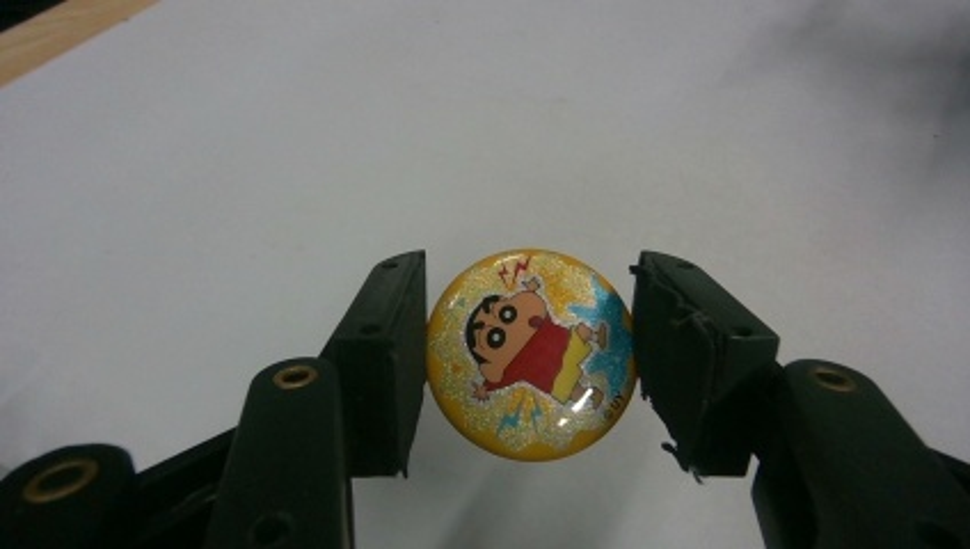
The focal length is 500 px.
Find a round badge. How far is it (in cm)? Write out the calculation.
Pixel: (529, 339)
Edge pixels: (531, 250), (531, 460)
Span in pixels = 460 − 250 = 210 px
Actual span ≈ 3.8 cm
Depth = focal length × actual span / span in pixels = 500 × 3.8 / 210 = 9.0 cm
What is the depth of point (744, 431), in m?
0.07
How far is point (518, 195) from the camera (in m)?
0.21
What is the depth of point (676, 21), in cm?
27.5
